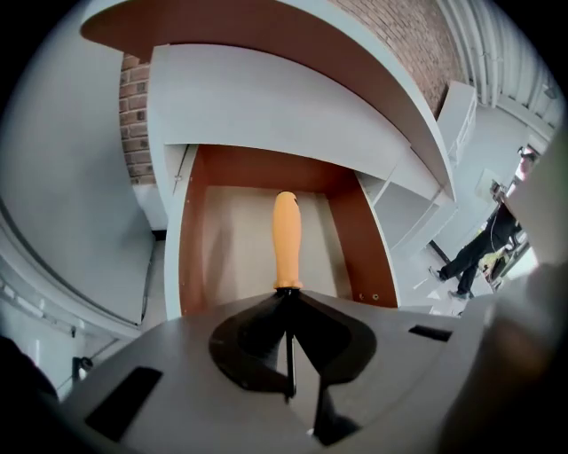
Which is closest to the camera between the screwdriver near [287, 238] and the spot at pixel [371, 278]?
The screwdriver near [287, 238].
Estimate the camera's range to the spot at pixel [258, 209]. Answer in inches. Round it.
About 10 inches.
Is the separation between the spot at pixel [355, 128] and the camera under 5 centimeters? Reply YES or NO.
NO.
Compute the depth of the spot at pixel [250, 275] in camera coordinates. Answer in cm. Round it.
About 21 centimeters.
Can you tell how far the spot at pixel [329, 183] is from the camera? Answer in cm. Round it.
About 30 centimeters.
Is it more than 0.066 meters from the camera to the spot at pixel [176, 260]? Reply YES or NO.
YES.
